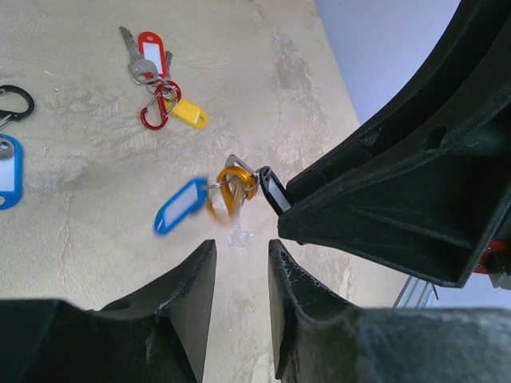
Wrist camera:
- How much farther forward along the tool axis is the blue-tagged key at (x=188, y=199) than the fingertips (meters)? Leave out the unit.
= 0.108
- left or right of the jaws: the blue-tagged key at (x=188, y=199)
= left
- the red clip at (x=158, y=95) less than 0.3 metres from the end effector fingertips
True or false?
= True
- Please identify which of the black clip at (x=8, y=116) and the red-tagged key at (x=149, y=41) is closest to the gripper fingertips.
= black clip
